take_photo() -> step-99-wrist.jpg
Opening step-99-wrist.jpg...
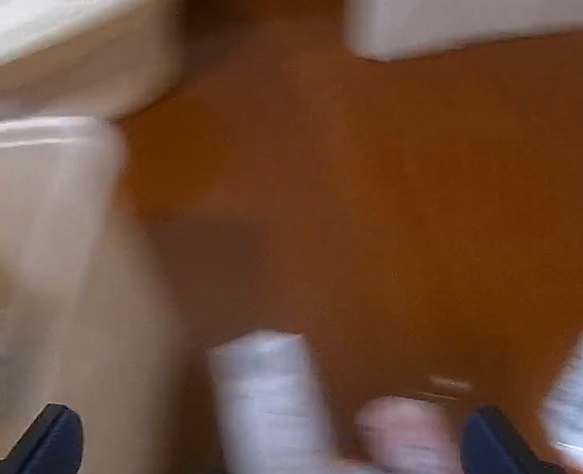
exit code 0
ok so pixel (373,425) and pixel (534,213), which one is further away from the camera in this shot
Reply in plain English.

Pixel (534,213), by depth.

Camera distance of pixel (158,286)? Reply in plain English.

About 18.4 inches.

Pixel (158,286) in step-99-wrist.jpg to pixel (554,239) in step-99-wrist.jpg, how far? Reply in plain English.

About 16.6 inches apart.

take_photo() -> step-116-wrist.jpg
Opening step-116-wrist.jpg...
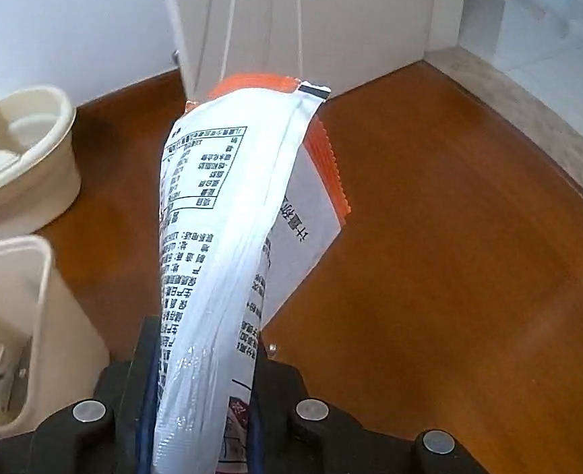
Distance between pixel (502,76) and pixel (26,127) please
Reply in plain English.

Straight line: 52.4 inches.

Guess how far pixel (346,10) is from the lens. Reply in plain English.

It's 32.2 inches away.

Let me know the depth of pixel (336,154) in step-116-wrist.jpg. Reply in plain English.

That's 34.1 inches.

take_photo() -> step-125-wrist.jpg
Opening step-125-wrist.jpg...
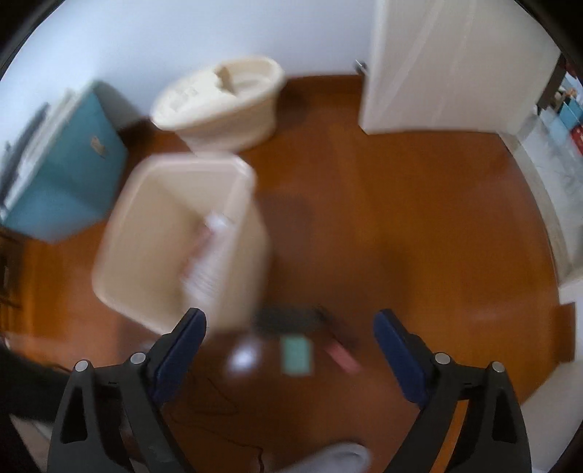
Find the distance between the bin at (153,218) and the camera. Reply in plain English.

About 13.4 inches from the camera.

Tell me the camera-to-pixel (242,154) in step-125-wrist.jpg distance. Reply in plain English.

24.4 inches.

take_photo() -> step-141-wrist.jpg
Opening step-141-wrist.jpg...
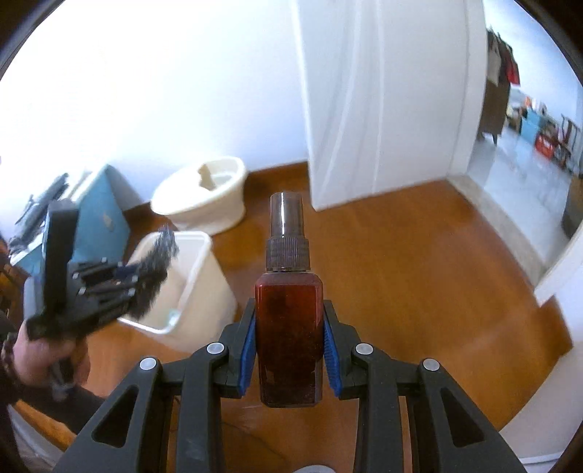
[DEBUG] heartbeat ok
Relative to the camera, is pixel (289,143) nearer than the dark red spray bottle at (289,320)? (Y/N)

N

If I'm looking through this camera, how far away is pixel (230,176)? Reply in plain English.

Roughly 33.1 inches from the viewpoint.

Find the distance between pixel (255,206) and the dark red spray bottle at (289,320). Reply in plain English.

About 32.9 inches.

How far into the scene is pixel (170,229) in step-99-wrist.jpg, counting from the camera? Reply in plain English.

It's roughly 19.8 inches from the lens.

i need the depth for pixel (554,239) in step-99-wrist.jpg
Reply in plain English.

Roughly 19.1 inches.

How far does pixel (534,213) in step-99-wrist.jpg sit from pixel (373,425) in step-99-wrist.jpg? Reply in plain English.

About 11.6 inches.

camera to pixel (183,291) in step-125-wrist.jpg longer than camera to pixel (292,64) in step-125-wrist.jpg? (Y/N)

N

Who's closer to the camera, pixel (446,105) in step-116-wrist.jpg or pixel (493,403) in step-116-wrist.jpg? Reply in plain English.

Pixel (493,403) in step-116-wrist.jpg is closer.

